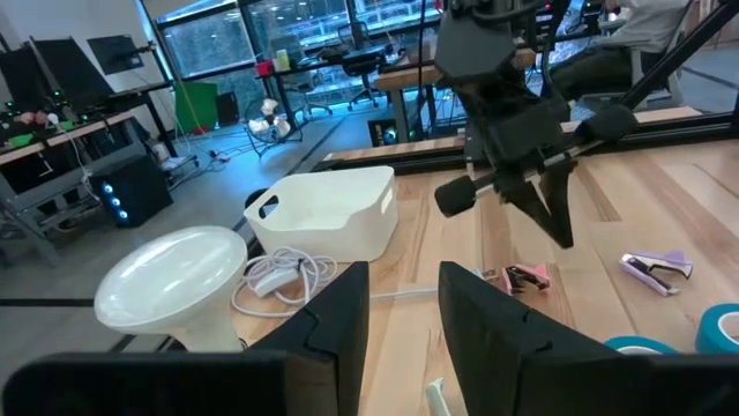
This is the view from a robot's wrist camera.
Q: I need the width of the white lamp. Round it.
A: around 8 centimeters
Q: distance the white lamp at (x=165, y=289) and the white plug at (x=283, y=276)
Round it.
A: around 24 centimeters
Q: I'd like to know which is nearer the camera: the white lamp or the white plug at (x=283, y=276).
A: the white lamp
